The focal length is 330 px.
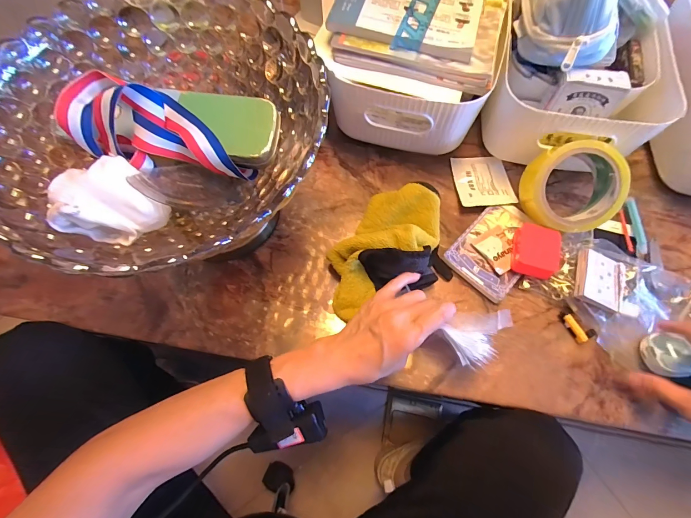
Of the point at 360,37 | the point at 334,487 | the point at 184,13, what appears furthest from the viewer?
the point at 334,487

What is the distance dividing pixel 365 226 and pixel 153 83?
27.8cm

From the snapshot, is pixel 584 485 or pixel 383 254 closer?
pixel 383 254

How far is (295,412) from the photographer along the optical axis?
31.4 centimetres

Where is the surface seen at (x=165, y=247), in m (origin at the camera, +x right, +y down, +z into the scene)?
(-0.150, -0.010, 0.283)

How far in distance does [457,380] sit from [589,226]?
235mm

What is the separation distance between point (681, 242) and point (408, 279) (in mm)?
377

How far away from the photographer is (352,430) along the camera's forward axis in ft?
2.42

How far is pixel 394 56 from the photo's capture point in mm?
382

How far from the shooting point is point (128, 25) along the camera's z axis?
0.34 metres

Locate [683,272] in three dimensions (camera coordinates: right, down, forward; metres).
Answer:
(0.423, 0.018, 0.408)

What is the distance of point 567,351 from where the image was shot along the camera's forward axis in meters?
0.37

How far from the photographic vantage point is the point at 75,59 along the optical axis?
1.092 ft

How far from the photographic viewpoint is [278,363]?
30.3 cm

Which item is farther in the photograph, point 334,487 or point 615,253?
point 334,487

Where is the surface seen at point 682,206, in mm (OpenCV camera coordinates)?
(448, -70, 436)

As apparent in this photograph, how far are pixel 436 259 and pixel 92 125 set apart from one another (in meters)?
0.36

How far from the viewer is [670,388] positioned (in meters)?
0.30

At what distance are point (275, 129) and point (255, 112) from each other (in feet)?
0.07

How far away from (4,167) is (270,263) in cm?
24.8

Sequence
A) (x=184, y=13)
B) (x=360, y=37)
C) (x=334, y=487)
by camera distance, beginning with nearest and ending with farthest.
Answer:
(x=184, y=13) → (x=360, y=37) → (x=334, y=487)

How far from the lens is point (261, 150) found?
0.30 m
